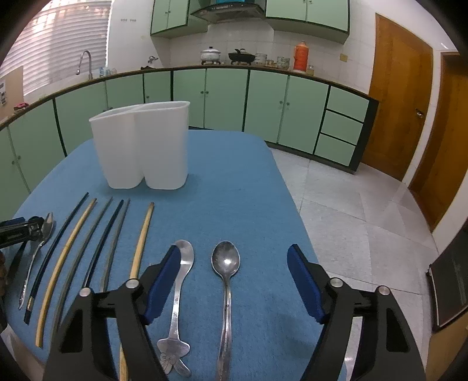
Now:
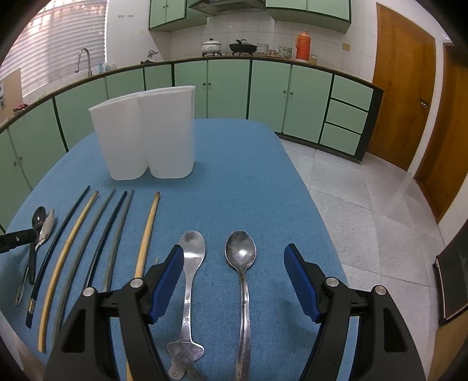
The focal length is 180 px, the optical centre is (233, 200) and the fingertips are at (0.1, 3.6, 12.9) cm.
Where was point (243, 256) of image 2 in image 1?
[228, 264]
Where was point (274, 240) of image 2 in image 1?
[257, 250]
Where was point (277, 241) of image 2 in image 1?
[261, 250]
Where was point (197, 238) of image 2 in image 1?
[187, 246]
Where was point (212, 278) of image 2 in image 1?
[199, 283]
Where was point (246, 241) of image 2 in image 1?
[231, 251]
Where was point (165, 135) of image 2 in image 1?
[160, 149]
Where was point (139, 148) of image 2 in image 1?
[136, 159]
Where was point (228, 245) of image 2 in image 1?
[214, 254]
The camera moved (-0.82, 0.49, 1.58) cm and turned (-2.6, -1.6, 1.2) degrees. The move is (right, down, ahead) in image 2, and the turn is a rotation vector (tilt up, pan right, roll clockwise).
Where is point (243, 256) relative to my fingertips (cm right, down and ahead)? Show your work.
In image 1: (228, 264)
Lens distortion: small
Corrected for the turn = (228, 264) rotated by (2.6, 1.6, -1.2) degrees = (234, 255)
Parallax in x = 234 - 243 = -9 px, too small to triangulate
Estimated depth: about 15.2 cm
Right of the camera: about 0.8 cm
Down from the camera: about 4.9 cm
Offset = (right, down, depth) - fingertips = (0.8, 4.9, 15.2) - (0.1, 3.6, 12.9) = (0.7, 1.3, 2.3) cm
If I closed now, would that point be between the fingertips? no
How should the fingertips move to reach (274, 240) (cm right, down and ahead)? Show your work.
In image 1: (257, 250)
Lens distortion: small
Corrected for the turn = (257, 250) rotated by (2.6, 1.6, -1.2) degrees = (263, 241)
Parallax in x = 263 - 274 = -11 px
Pixels from centre = 263 - 233 = 30 px
Depth = (focal length * move right - pixels from centre * move ahead) / parallax = (180 * (-0.82) - 30 * 1.58) / (-11) = (-147.6 - 47.4) / (-11) = -195 / (-11) = 17.7 cm
Right of the camera: about 4.1 cm
Down from the camera: about 4.1 cm
Offset = (right, down, depth) - fingertips = (4.1, 4.1, 17.7) - (0.1, 3.6, 12.9) = (4.0, 0.5, 4.8) cm
If I closed now, would that point be between the fingertips? no
